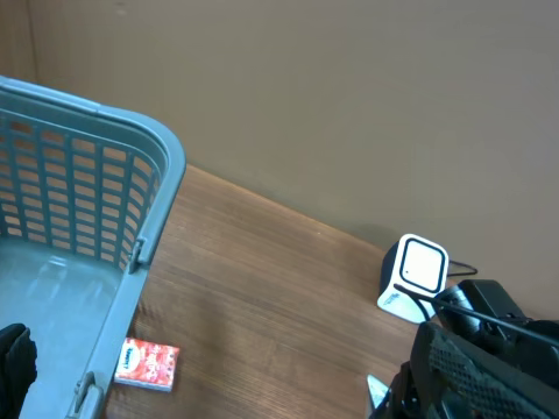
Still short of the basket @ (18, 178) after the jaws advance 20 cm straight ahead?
yes
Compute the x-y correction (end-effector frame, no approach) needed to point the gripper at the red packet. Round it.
left 10 cm; down 31 cm
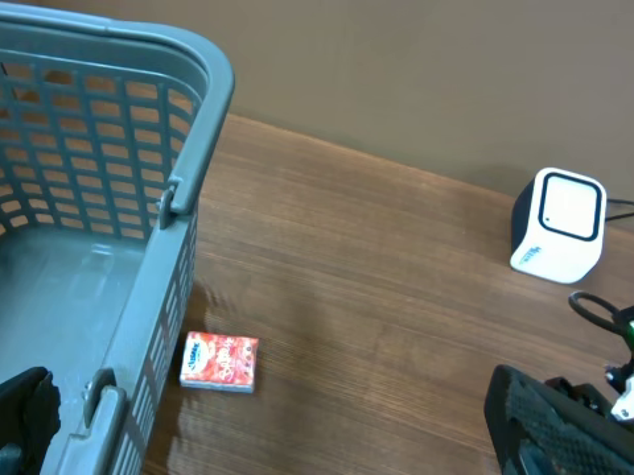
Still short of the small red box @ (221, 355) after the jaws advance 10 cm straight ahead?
yes
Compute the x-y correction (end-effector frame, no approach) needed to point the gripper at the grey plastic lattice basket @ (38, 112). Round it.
left 21 cm; up 1 cm
